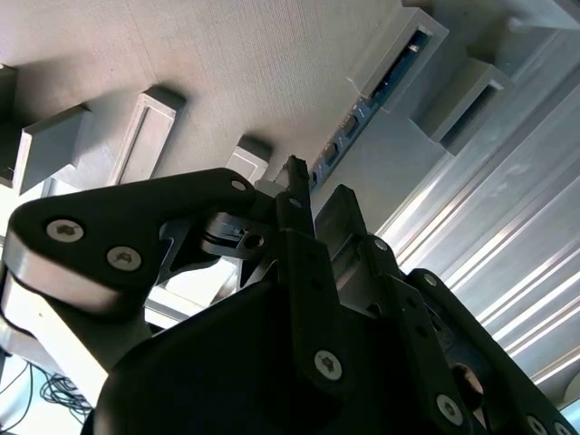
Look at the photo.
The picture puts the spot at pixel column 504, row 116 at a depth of 17 cm.
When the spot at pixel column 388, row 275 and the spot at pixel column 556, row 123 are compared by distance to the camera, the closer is the spot at pixel column 388, row 275.
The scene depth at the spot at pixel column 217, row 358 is 6 cm.
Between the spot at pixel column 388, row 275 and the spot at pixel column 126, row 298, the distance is 7 cm.
